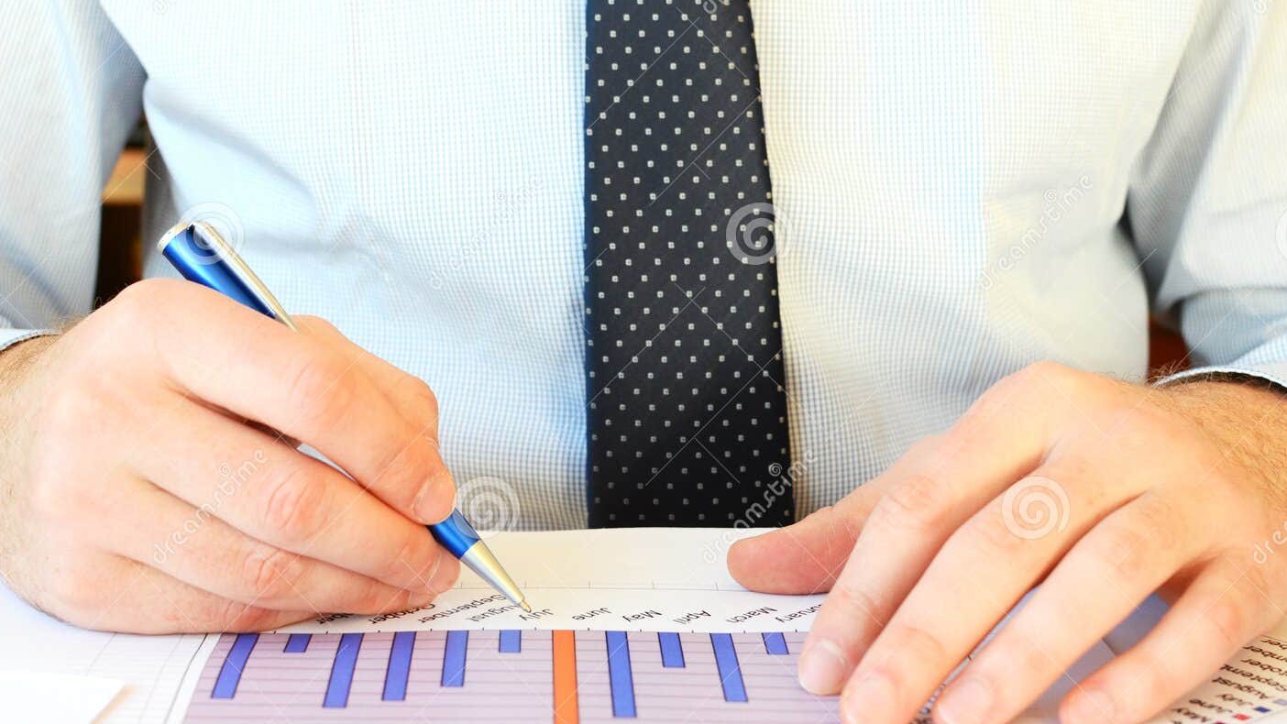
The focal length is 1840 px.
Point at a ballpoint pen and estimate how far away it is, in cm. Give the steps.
Position in the image: (254, 294)
Edges: (178, 224), (530, 611)
Span in pixels = sqrt((530 - 178)**2 + (611 - 224)**2) = 523 px
True span ~ 11.5 cm
Depth = focal length * true span / span in pixels = 1840 * 11.5 / 523 = 40.5 cm
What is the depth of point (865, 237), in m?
0.512
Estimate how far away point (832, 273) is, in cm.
51.7
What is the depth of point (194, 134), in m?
0.539
